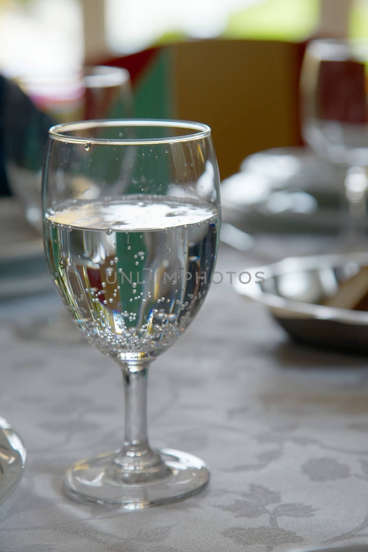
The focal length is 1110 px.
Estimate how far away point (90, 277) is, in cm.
44.3
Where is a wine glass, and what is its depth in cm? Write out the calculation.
Pixel: (133, 274)
Endpoints: (128, 120), (136, 506)
Span in pixels = √((136 - 128)² + (506 - 120)²) = 386 px
Real span ≈ 15.5 cm
Depth = focal length × real span / span in pixels = 1110 × 15.5 / 386 = 44.6 cm
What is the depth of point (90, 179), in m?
0.46
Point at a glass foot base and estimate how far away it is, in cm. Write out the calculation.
Pixel: (136, 483)
Endpoints: (63, 485), (209, 476)
Span in pixels = √((209 - 63)² + (485 - 476)²) = 146 px
Real span ≈ 6.0 cm
Depth = focal length × real span / span in pixels = 1110 × 6.0 / 146 = 45.6 cm
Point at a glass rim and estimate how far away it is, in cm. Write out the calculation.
Pixel: (130, 123)
Endpoints: (48, 132), (209, 129)
Span in pixels = √((209 - 48)² + (132 - 129)²) = 161 px
Real span ≈ 6.6 cm
Depth = focal length × real span / span in pixels = 1110 × 6.6 / 161 = 45.5 cm
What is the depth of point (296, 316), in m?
0.55
